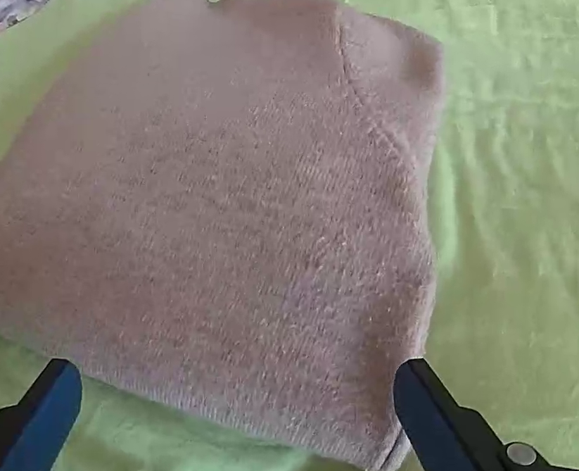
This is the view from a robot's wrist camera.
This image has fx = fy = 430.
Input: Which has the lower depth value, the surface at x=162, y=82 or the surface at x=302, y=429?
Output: The surface at x=302, y=429.
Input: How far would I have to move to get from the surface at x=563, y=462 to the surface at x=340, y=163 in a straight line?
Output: 0.152 m.
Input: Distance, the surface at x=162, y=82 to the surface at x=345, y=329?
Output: 0.161 m.
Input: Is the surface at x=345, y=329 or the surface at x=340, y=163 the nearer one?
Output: The surface at x=345, y=329.
